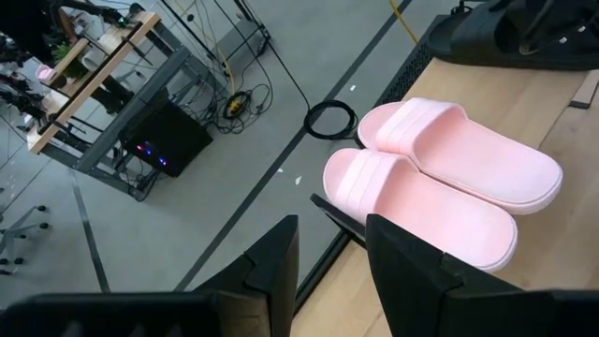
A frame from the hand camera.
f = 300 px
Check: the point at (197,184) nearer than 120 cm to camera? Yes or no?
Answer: no
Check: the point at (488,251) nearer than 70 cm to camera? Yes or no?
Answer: yes
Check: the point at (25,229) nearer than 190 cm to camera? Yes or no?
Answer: no
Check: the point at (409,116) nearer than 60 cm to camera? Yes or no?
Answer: yes
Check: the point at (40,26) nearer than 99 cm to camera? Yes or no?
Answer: no
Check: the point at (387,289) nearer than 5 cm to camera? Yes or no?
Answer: no
